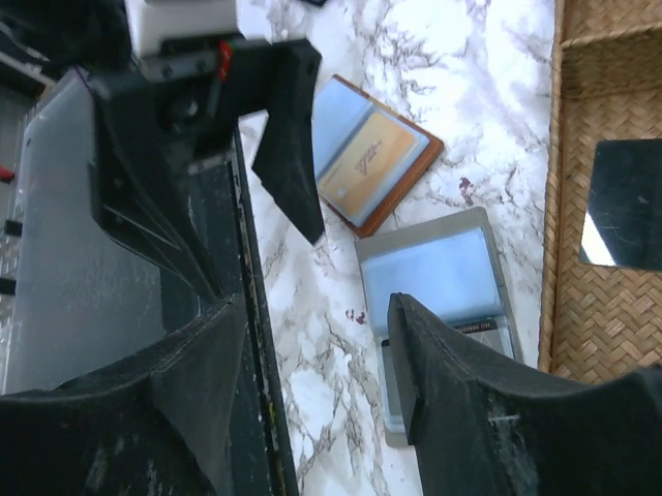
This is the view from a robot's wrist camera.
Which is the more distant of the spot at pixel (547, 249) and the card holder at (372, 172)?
the card holder at (372, 172)

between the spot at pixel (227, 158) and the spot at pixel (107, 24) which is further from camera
the spot at pixel (227, 158)

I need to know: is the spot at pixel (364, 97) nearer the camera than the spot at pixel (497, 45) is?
no

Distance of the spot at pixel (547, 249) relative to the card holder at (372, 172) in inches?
6.7 inches

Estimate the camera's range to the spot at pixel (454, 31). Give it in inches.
14.0 inches

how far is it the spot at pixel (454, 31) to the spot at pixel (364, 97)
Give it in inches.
3.8 inches

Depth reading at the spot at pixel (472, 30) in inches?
13.6 inches

